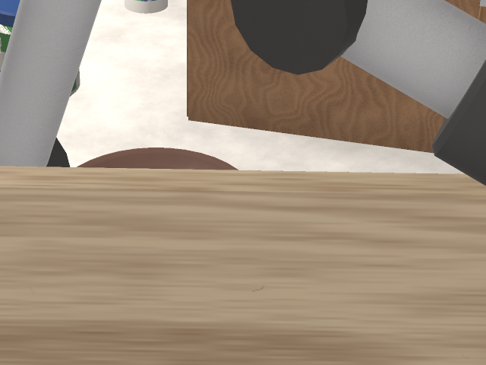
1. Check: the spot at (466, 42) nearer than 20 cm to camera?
no
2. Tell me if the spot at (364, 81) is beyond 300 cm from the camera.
no
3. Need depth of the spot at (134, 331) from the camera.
63.0 cm
